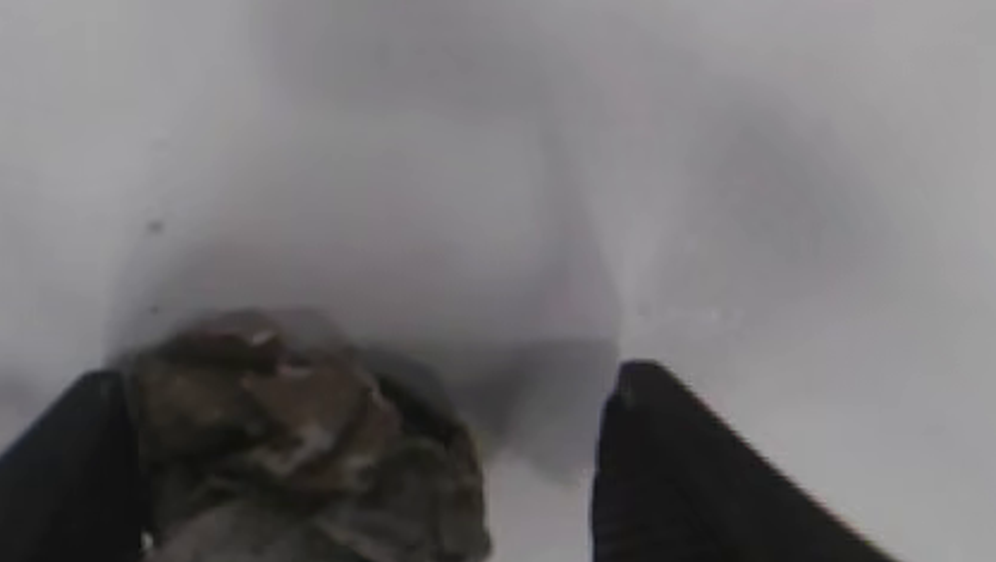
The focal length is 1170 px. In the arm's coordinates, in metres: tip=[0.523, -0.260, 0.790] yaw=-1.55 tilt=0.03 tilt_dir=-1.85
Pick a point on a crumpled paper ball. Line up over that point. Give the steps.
Crumpled paper ball: pixel (297, 524)
Spot straight below the gripper: (361, 403)
Error right in the picture: about -0.007 m
Error up in the picture: about -0.001 m
Picture right, in the arm's axes = (cos(yaw), sin(yaw)) = (cos(-1.55), sin(-1.55)) = (0.021, -1.000)
Picture up, in the arm's axes = (-sin(yaw), cos(yaw)) = (1.000, 0.021)
Move = error right * picture right + error up * picture up = -0.007 * (0.021, -1.000) + (-0.001) * (1.000, 0.021) = (-0.001, 0.007) m
Target = tip + move = (0.523, -0.260) + (-0.001, 0.007) = (0.522, -0.253) m
Length of the move = sqrt((-0.001)^2 + 0.007^2) = 0.007 m
Lined up before the move (within 0.02 m)? 0.007 < 0.02, so yes
